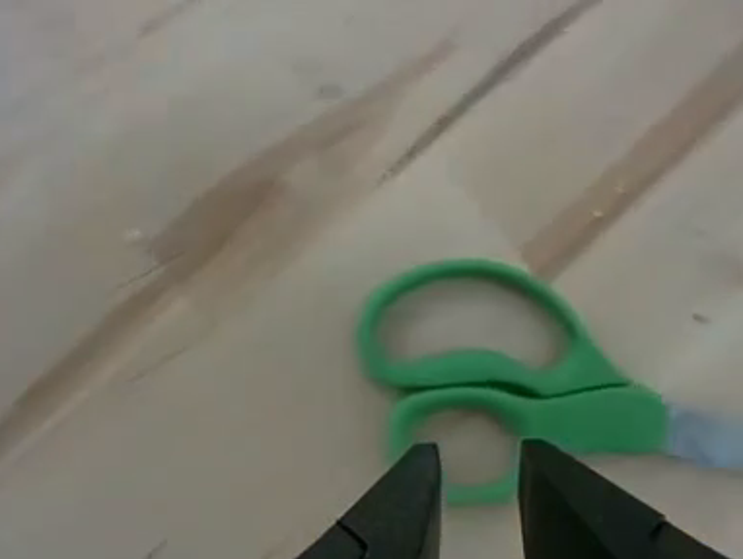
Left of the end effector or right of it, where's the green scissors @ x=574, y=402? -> Right.
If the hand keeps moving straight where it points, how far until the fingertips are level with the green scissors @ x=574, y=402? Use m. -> Around 0.041m.
